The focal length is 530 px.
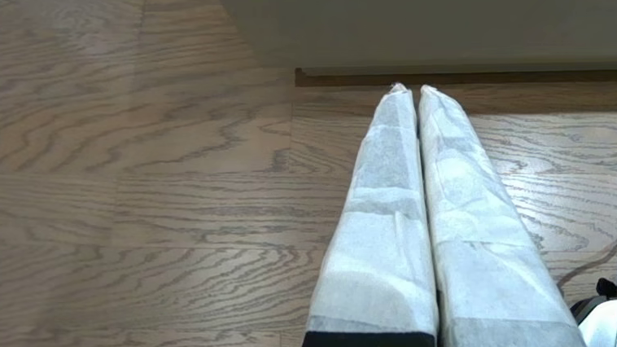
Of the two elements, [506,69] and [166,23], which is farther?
[166,23]

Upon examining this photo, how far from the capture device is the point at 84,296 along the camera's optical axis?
0.95 metres

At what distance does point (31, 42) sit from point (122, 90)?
22.2 cm

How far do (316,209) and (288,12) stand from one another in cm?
35.4

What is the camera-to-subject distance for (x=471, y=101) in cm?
89.8

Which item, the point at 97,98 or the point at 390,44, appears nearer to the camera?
the point at 390,44

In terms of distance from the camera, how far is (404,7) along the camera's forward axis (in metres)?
0.65

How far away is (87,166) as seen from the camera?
99.6 centimetres

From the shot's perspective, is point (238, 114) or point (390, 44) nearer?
point (390, 44)

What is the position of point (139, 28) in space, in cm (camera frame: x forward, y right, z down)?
(104.2, -32.0, -28.0)

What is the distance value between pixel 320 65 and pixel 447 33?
219mm

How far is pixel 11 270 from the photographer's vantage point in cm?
98.5

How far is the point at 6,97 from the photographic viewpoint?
3.466 ft

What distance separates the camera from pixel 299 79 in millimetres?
963

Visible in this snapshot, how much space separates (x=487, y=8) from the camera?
2.096ft

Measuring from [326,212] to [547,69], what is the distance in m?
0.44

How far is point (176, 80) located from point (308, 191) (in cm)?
32.7

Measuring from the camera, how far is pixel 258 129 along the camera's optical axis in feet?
3.14

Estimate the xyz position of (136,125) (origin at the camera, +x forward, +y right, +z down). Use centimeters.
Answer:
(99.7, -30.7, -9.0)

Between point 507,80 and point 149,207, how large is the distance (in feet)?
2.17

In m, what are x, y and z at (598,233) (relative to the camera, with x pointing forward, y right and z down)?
(0.820, 0.468, 0.097)
